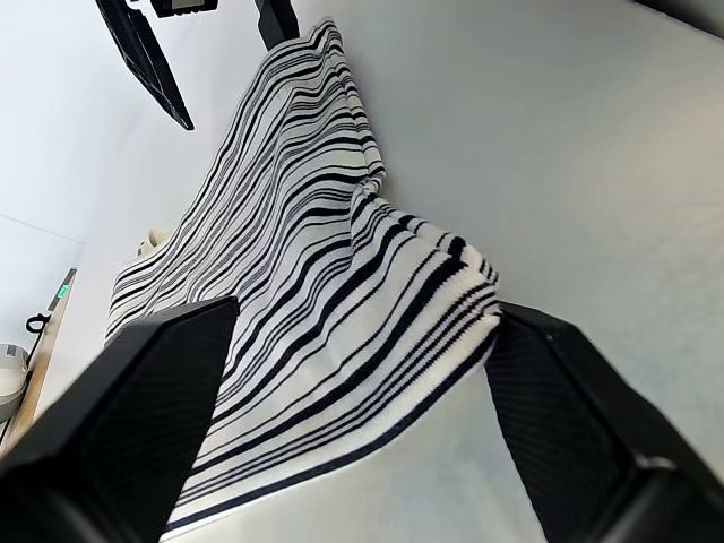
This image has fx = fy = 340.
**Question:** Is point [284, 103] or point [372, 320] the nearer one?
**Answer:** point [372, 320]

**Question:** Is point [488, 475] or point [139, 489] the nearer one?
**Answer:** point [139, 489]

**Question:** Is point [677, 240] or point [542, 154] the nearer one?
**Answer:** point [677, 240]

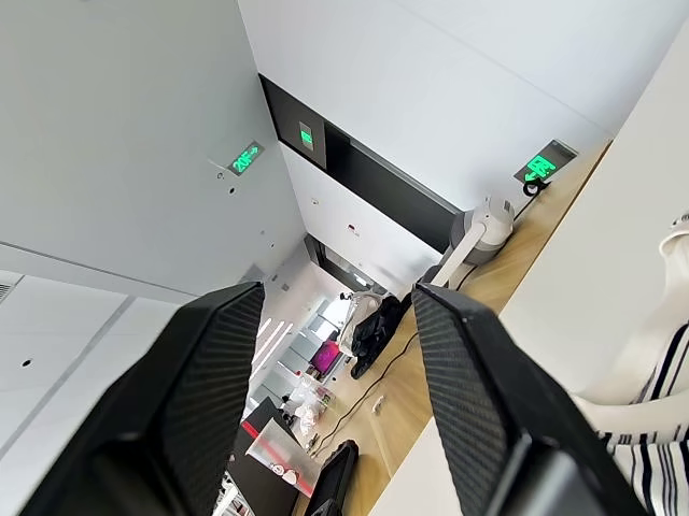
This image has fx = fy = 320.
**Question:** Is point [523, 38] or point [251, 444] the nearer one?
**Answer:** point [251, 444]

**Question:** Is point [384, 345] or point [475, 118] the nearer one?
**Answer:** point [384, 345]

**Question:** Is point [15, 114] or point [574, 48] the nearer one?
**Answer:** point [574, 48]

